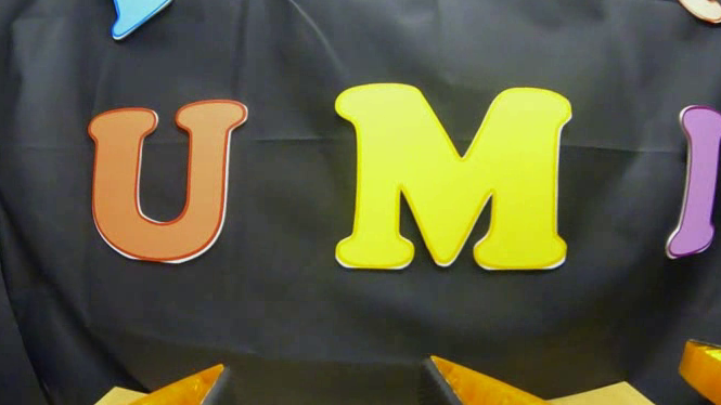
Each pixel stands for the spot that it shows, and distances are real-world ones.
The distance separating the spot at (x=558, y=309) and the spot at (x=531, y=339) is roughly 6.2 cm.
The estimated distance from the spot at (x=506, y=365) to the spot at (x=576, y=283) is 16.6 cm.
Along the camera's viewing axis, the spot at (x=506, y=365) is 41.9 cm out.
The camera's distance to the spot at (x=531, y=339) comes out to 41.7 cm.
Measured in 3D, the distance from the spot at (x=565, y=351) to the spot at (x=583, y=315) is 6.8 cm.
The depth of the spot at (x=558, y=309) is 41.3 cm.
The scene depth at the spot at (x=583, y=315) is 40.7 cm.
